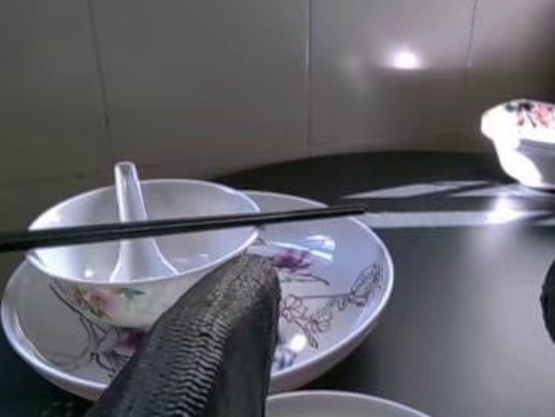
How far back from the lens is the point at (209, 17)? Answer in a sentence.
The camera is 565 mm from the point at (209, 17).
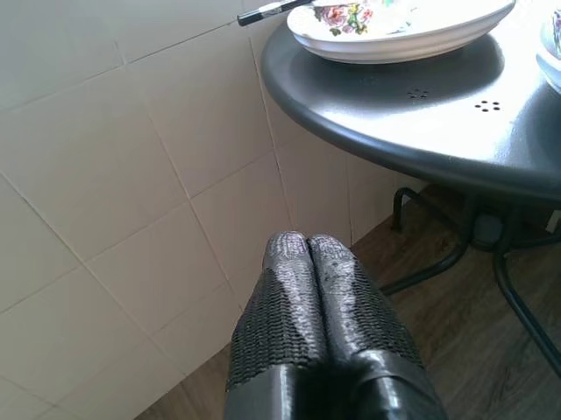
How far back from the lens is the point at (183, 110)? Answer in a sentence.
The camera is 514 mm from the point at (183, 110).
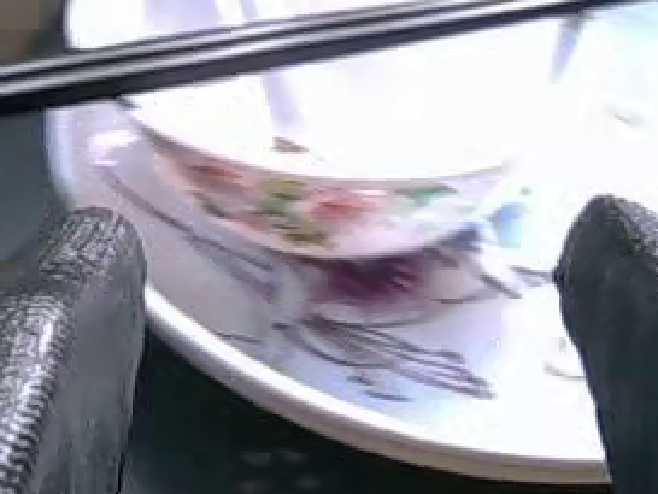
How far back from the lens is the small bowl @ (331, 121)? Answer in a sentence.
The camera is 254 mm from the small bowl @ (331, 121).
